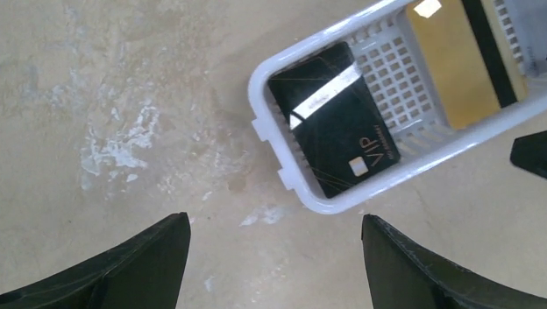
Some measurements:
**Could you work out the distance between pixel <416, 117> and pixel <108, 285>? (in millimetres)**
241

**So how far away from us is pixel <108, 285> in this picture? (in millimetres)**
84

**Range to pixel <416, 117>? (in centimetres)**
27.1

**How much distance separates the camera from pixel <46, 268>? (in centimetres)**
28.4

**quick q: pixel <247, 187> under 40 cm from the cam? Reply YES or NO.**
YES.

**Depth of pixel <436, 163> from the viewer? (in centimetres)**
23.6

